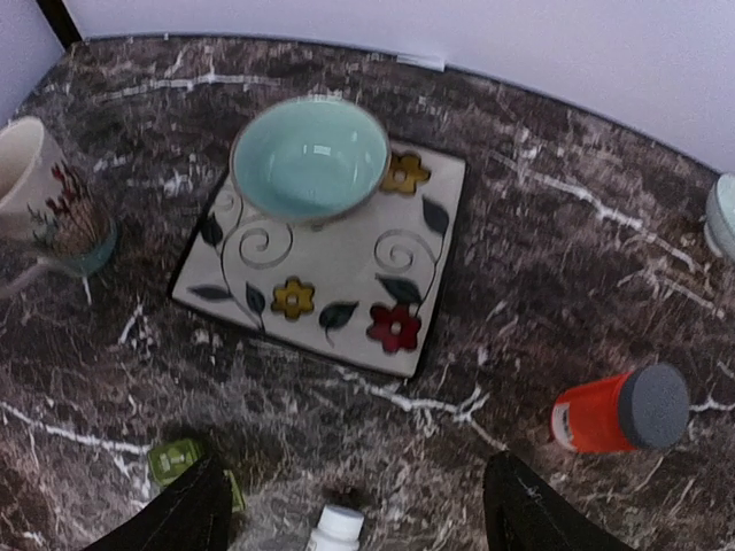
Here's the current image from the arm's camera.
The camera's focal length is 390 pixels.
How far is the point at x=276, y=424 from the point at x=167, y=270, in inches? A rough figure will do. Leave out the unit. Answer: 6
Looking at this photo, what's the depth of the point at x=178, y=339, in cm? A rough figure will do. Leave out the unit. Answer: 30
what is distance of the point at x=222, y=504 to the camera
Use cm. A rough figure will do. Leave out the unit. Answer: 9
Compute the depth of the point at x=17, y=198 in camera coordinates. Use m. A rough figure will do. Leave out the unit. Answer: 0.20
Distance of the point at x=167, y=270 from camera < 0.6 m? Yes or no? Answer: Yes
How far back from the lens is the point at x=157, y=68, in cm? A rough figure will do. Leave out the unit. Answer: 43
